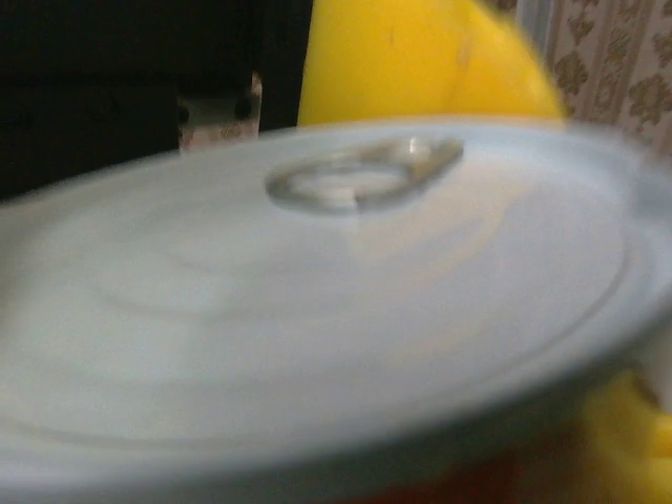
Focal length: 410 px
z offset pixel (546, 48) from pixel (641, 129) (inches): 3.9
closer to camera (pixel (576, 65) vs pixel (635, 53)): pixel (635, 53)
pixel (641, 129)–pixel (576, 65) distance (inches): 5.8
distance from pixel (635, 53) to pixel (546, 48) (inches): 6.4
pixel (564, 101) distance from viewpoint (inches): 27.9
